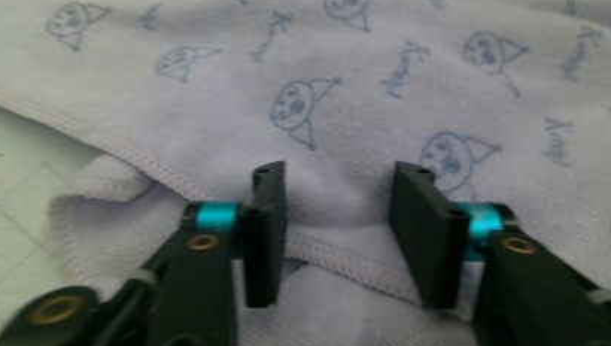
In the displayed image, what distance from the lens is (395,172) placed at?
0.326ft

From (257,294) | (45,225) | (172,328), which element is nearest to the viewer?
(172,328)

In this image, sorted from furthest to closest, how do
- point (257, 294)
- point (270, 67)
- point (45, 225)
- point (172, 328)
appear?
point (270, 67), point (45, 225), point (257, 294), point (172, 328)

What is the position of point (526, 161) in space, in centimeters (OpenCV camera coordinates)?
(7.9, -0.4, 11.4)

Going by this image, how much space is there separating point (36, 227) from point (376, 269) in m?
0.112

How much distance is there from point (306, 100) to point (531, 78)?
10.5 centimetres

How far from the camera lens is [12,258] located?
0.104 metres

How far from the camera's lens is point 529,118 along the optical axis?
5.04 inches

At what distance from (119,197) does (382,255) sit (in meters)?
0.077

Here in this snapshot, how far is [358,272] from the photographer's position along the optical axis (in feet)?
0.295

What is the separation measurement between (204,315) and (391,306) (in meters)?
0.055

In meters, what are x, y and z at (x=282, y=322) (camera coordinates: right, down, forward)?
(-0.006, 0.039, 0.083)

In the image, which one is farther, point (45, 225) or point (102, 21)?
point (102, 21)

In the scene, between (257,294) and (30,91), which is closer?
(257,294)

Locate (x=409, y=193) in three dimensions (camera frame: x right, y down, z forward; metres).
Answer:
(0.029, 0.006, 0.089)

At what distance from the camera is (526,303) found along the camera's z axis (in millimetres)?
54

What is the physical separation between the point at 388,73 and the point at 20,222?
0.461 ft

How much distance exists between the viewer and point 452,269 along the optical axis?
7.4cm

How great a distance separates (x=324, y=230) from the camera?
0.098 metres

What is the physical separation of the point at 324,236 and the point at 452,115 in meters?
0.068

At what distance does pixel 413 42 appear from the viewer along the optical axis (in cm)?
13.9

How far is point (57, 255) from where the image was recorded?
9.8 cm
